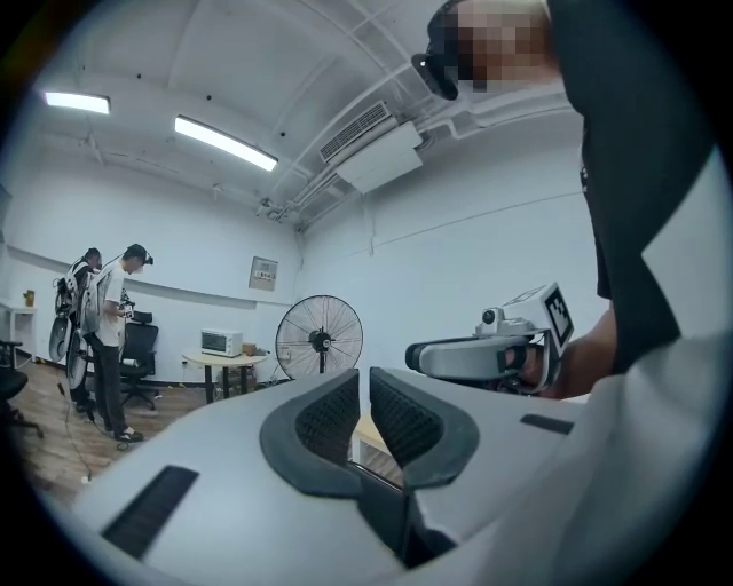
Of the two, the spot at (450, 322) and the spot at (393, 323), the farther is the spot at (393, 323).
Ranking the spot at (441, 147) and the spot at (261, 364) by depth, the farther comes out as the spot at (261, 364).
The photo places the spot at (314, 337) at a depth of 1.4 m.
Between the spot at (439, 220) and the spot at (223, 268), the lens is nearest to the spot at (439, 220).
In the real scene, the spot at (314, 337) and the spot at (439, 220) are separated by 1.7 m, point to point.
